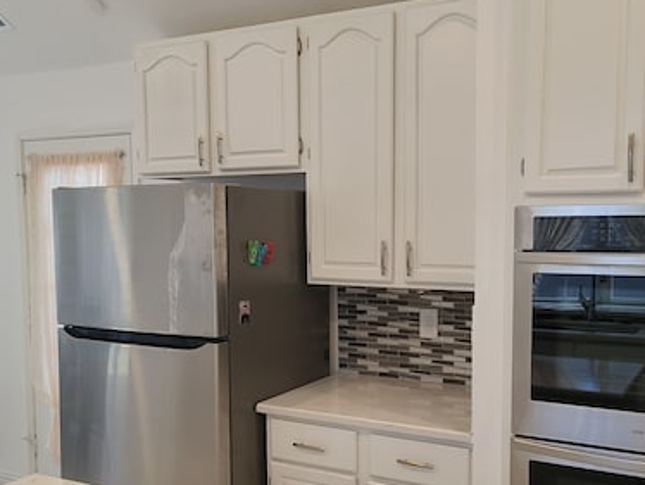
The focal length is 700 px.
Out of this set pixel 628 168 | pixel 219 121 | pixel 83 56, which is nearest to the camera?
pixel 628 168

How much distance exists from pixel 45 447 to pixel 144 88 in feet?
7.46

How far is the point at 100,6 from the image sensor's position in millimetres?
3427

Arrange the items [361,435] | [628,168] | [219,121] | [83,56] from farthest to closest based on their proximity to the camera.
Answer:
[83,56], [219,121], [361,435], [628,168]

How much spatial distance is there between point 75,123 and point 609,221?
9.83 ft

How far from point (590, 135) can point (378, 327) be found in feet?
4.78

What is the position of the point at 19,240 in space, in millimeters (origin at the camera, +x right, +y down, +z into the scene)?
(-1791, -7, 4163)

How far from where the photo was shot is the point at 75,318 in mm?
2902

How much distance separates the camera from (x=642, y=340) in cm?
190

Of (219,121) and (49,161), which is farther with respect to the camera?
(49,161)

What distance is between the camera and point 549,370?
6.63 ft

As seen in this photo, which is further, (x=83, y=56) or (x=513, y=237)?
(x=83, y=56)

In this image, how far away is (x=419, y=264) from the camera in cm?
264

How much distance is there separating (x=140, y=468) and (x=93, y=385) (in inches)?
15.4

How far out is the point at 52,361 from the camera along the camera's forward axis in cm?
403

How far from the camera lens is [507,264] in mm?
2096

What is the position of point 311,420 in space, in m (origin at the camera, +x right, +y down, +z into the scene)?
(-0.04, 0.66, 2.58)

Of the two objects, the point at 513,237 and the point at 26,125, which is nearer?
the point at 513,237

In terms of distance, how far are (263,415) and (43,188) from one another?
2.13 metres

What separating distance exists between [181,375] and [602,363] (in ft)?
4.85

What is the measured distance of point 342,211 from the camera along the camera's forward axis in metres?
2.79

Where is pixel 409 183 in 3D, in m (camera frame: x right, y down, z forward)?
(0.33, -0.22, 2.65)

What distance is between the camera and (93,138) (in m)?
3.87
